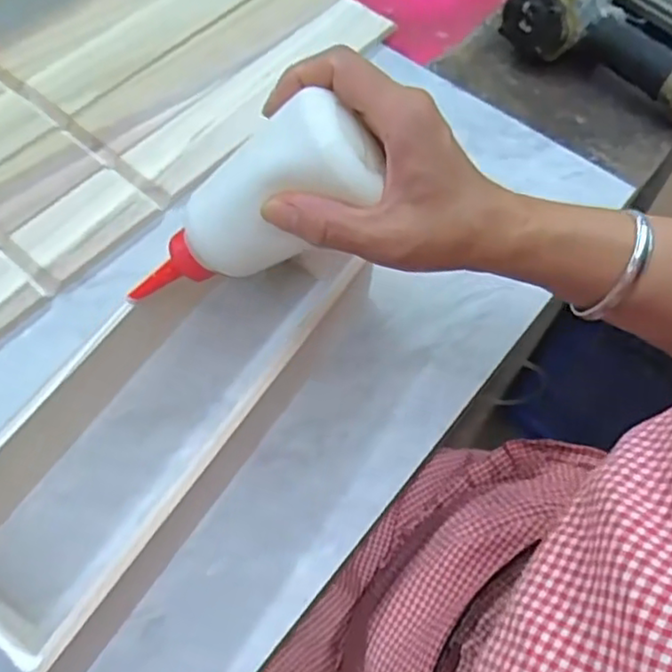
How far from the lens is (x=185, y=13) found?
0.570m

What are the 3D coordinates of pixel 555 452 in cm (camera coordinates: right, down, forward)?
(16.0, 8.5, 47.2)

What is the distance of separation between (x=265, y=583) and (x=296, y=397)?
0.109m

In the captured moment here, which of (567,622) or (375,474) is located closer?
(567,622)

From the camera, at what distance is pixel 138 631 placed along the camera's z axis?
343mm

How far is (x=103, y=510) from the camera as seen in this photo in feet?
1.221

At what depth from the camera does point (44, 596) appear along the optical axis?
343mm

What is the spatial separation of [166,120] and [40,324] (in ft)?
0.637

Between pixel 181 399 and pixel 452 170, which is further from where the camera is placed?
pixel 181 399

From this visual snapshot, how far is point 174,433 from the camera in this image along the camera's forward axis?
39.4 cm

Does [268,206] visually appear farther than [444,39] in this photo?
No

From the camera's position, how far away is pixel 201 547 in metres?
0.364

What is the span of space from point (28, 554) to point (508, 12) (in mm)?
552

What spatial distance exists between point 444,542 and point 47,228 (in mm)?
342

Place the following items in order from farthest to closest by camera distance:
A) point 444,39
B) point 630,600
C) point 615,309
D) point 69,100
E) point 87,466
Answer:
point 444,39
point 69,100
point 87,466
point 615,309
point 630,600

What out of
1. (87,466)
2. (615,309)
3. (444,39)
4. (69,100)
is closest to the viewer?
(615,309)

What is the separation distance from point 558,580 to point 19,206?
430mm

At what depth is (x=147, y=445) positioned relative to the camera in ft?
1.282

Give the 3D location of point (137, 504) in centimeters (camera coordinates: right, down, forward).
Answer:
(-11.5, 9.7, 37.4)

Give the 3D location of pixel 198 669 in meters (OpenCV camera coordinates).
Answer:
(-0.071, 0.173, 0.335)

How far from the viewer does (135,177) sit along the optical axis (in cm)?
48.1

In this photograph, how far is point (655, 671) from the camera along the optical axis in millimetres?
157

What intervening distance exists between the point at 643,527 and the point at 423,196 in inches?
6.68
